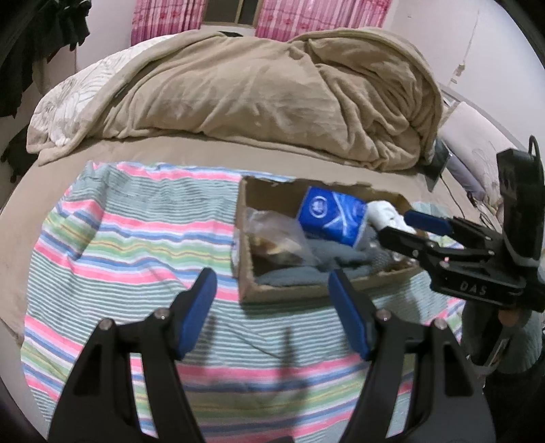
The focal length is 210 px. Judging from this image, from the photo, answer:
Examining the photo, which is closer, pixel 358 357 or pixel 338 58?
pixel 358 357

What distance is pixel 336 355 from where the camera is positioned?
0.190m

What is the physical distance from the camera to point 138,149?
13.84 inches

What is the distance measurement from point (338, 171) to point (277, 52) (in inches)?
16.83

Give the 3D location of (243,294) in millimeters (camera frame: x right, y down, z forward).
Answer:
(-25, 67, 182)

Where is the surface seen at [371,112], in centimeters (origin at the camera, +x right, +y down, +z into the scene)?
(24.6, -26.6, 42.0)

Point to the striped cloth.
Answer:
[119, 238]

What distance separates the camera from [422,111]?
433mm

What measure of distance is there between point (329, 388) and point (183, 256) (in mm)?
228

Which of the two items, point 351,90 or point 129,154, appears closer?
point 129,154

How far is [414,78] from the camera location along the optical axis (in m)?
0.340

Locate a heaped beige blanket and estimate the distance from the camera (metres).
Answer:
(266, 91), 0.375 metres

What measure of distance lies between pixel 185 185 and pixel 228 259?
124 millimetres

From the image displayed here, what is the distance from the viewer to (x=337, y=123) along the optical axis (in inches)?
16.82

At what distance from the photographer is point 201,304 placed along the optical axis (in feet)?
0.314

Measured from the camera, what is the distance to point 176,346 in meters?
0.063

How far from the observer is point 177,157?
0.360 metres

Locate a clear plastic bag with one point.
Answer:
[276,233]

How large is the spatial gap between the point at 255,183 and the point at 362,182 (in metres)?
0.143

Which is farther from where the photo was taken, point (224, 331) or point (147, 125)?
point (147, 125)
